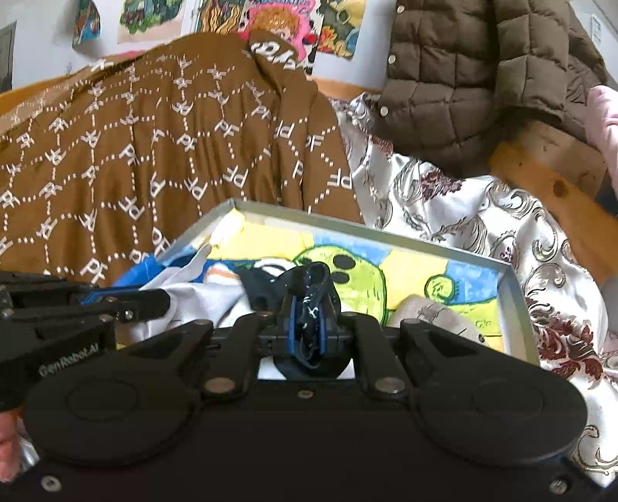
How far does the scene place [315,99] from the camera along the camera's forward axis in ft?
1.148

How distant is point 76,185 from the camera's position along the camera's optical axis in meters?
0.224

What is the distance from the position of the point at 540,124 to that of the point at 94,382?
552mm

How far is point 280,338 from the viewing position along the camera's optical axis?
0.093 m

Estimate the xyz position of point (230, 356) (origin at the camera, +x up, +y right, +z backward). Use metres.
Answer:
(-0.030, -0.023, -0.071)

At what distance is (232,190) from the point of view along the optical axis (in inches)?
11.82

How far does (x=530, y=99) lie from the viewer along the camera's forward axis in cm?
28.8

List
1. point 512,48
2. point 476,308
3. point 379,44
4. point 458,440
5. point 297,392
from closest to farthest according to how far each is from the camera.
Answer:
point 458,440, point 297,392, point 476,308, point 512,48, point 379,44

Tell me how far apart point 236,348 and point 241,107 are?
0.342 meters

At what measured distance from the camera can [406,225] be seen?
1.273 feet

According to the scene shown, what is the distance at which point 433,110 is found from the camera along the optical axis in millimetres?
450

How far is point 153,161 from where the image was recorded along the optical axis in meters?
0.277

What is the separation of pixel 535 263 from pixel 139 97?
53.8 centimetres

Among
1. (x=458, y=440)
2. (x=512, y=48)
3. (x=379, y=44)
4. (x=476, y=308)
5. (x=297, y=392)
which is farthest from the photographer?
(x=379, y=44)

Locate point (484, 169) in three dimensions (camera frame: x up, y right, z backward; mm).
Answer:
(134, 293, -424)

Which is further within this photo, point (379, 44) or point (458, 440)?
point (379, 44)

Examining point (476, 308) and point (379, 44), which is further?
point (379, 44)

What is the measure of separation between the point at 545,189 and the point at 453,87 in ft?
0.838

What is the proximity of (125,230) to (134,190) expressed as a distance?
47mm

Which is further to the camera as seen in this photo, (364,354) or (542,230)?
(542,230)

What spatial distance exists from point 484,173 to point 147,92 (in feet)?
1.813

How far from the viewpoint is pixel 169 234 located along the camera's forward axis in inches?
10.25

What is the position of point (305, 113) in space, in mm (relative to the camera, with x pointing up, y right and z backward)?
(164, -13, -329)
